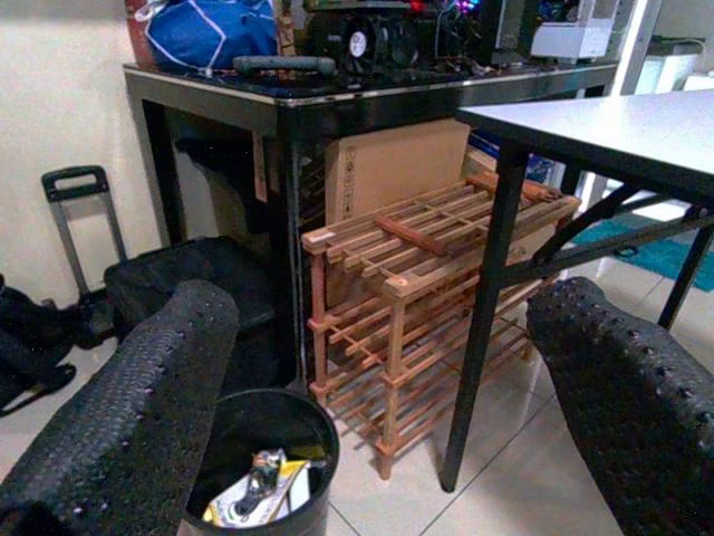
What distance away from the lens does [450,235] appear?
2.737 ft

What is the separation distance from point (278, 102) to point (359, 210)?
0.985ft

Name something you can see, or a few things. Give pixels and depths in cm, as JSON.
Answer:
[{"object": "bin", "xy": [300, 408], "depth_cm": 77.7}]

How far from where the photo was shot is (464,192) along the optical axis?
1041mm

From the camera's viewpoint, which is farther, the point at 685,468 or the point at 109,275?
the point at 109,275

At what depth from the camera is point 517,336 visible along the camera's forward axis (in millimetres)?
1188

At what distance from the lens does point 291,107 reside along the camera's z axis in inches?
29.14

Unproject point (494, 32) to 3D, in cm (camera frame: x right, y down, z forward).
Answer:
(31.3, -52.6, 105.4)

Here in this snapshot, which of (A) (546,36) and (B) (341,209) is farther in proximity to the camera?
(A) (546,36)

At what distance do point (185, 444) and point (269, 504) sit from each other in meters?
0.76

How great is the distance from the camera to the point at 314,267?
2.772 feet

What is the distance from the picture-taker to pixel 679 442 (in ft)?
0.20

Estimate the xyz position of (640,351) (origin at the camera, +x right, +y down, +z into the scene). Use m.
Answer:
(0.044, 0.014, 0.071)

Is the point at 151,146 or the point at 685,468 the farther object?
the point at 151,146

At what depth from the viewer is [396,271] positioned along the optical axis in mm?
777

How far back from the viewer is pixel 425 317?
86.6cm

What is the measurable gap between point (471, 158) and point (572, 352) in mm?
1208

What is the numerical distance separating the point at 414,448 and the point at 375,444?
0.439ft
